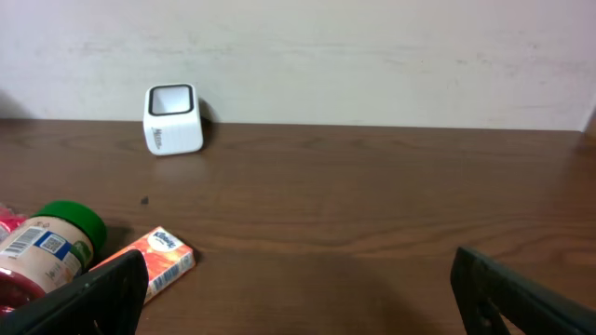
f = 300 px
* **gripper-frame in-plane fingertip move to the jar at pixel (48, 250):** 0.198 m to the left, 0.090 m down.
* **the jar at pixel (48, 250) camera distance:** 0.239 m.
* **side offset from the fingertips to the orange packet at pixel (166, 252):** 0.121 m to the left.
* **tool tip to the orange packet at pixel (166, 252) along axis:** 0.149 m.
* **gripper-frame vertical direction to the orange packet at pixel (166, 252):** Down.
